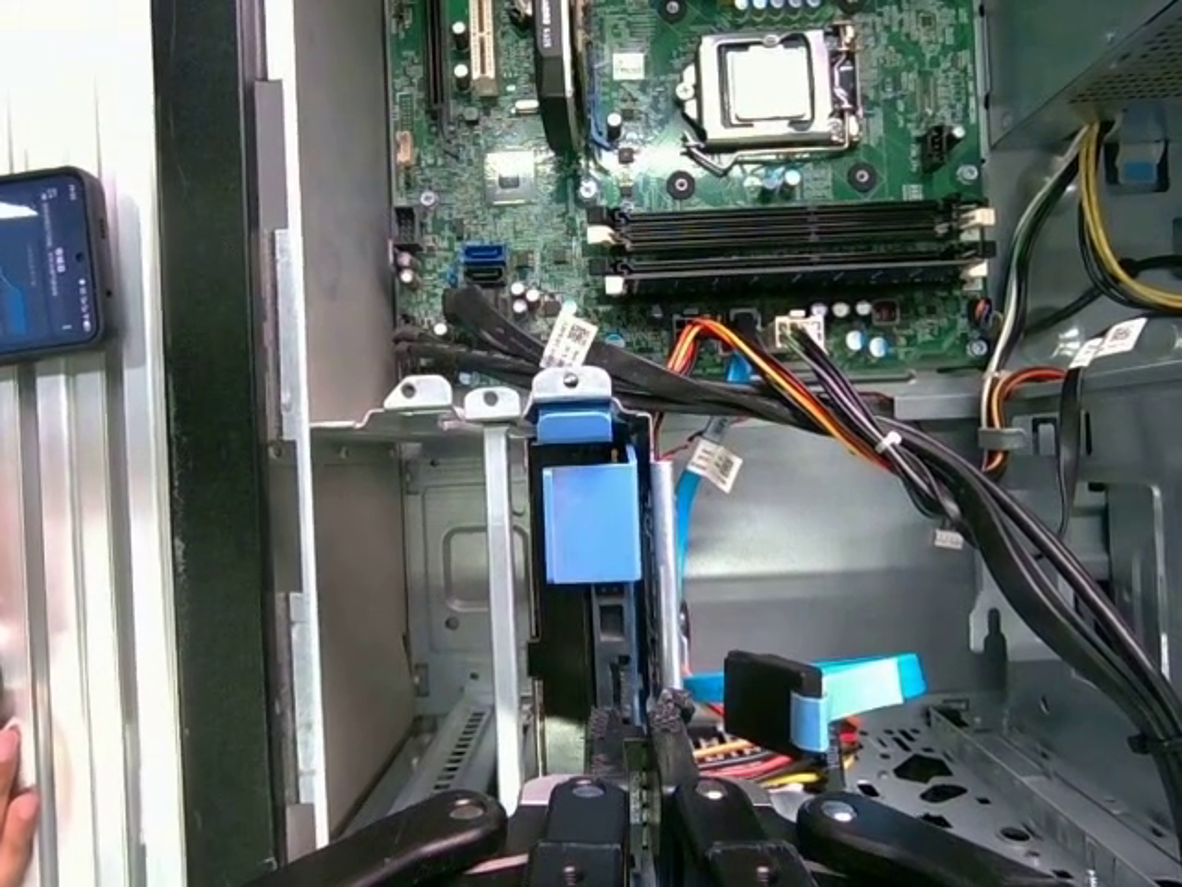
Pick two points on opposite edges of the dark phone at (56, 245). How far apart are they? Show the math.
True span: about 7.9 cm
Opposite edges: (56, 169), (56, 352)
Span in the image = 352 - 169 = 183 px
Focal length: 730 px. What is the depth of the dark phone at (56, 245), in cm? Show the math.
Depth = focal length * true span / span in the image = 730 * 7.9 / 183 = 31.5 cm
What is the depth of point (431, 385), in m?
0.161
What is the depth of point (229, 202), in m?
0.147
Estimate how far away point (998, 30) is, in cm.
30.1
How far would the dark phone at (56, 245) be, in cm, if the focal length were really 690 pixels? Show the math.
Depth = focal length * true span / span in the image = 690 * 7.9 / 183 = 29.8 cm
